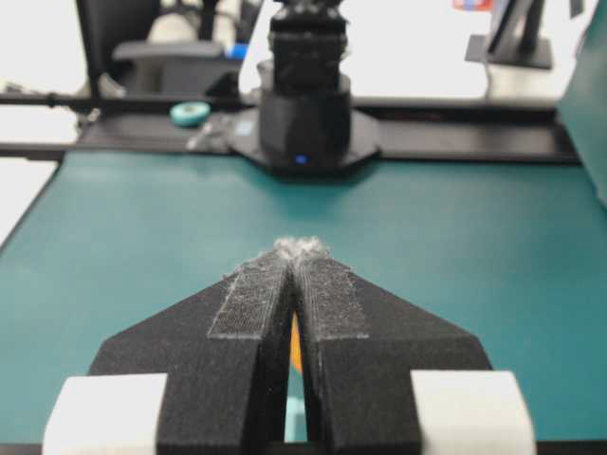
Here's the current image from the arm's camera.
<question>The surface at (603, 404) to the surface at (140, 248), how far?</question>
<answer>17.7 inches</answer>
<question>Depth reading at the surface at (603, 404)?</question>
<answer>18.6 inches</answer>
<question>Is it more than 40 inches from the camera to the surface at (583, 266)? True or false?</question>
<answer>false</answer>
